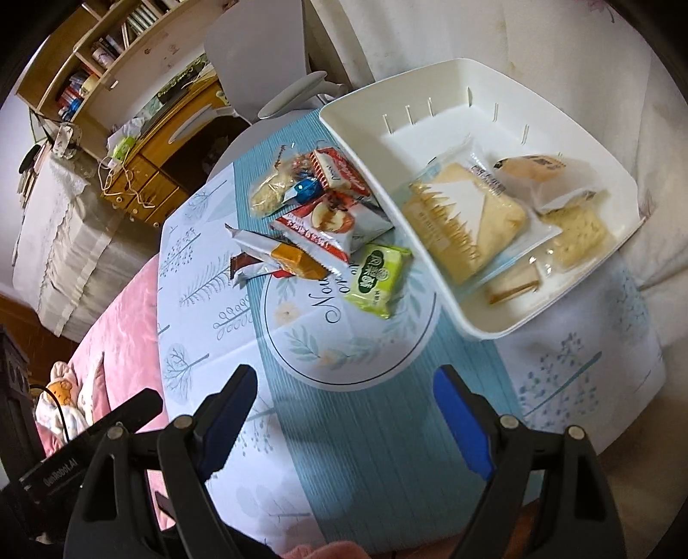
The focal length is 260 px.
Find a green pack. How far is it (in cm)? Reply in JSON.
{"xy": [373, 286], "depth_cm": 24.7}
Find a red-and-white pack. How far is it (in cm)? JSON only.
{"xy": [330, 228], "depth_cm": 23.0}
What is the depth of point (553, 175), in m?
0.159
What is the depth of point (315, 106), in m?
0.720
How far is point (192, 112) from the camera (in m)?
0.767
